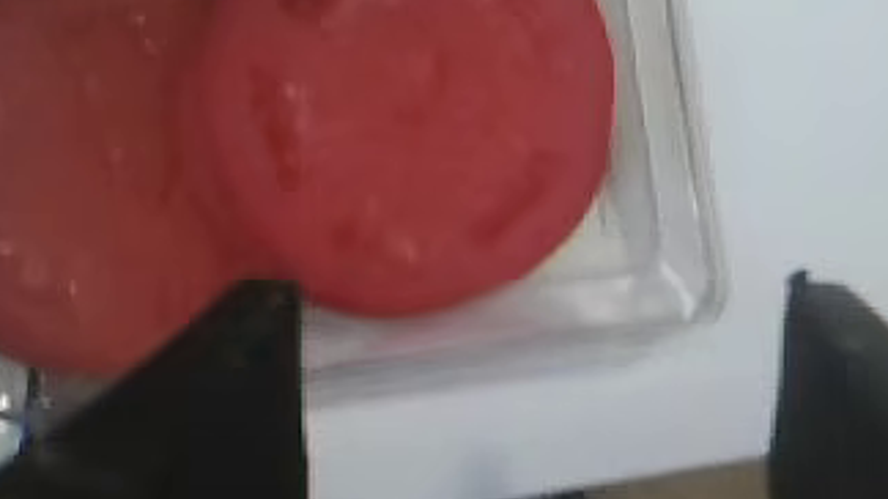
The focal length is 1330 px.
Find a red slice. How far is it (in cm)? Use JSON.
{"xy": [409, 58], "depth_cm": 25.4}
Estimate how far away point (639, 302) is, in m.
0.283
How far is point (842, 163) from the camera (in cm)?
28.3
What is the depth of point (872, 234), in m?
0.283
